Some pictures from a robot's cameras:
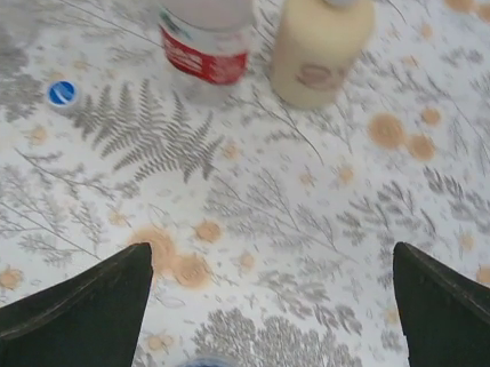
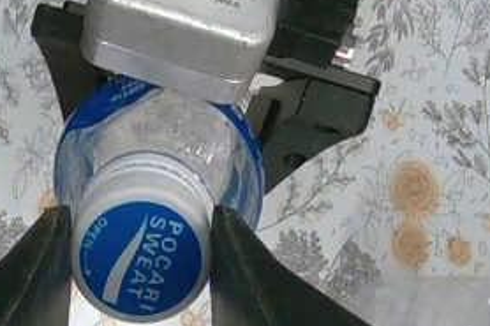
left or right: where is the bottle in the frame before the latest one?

right

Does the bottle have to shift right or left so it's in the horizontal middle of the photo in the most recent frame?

right

